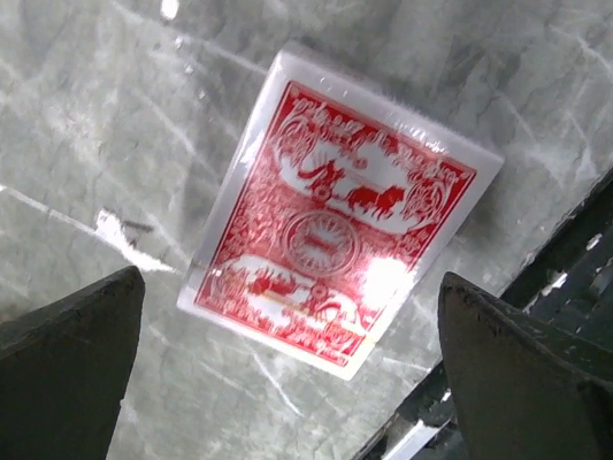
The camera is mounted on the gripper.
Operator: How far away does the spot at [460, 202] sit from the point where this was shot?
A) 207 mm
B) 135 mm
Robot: B) 135 mm
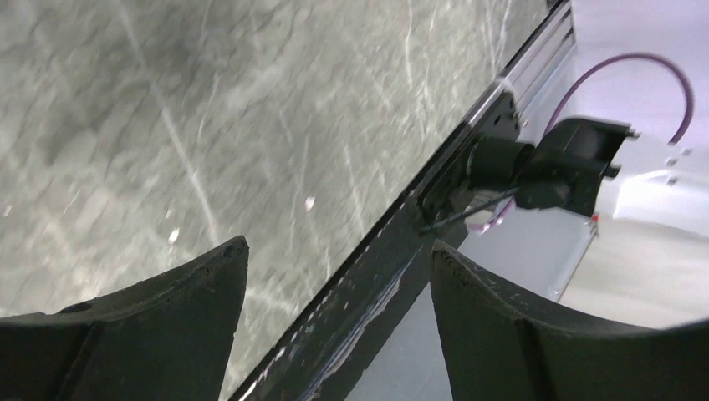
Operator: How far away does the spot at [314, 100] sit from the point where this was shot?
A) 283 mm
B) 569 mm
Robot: A) 283 mm
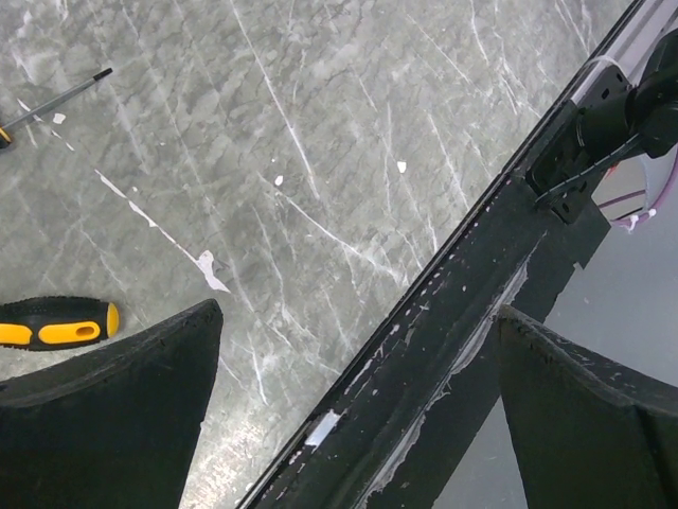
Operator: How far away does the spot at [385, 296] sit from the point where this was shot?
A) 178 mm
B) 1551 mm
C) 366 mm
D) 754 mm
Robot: C) 366 mm
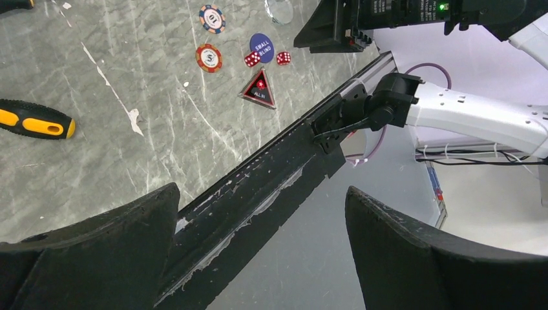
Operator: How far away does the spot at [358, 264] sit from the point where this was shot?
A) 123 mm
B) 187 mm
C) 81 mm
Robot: A) 123 mm
